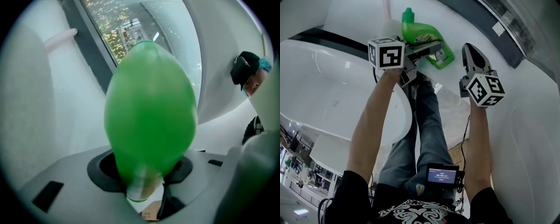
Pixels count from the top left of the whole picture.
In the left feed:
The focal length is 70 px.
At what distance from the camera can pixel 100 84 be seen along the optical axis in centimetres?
15.6

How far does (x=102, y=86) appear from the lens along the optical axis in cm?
16.0

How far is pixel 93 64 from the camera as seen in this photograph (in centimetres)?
12.6

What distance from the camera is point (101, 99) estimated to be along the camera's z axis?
15.9 centimetres
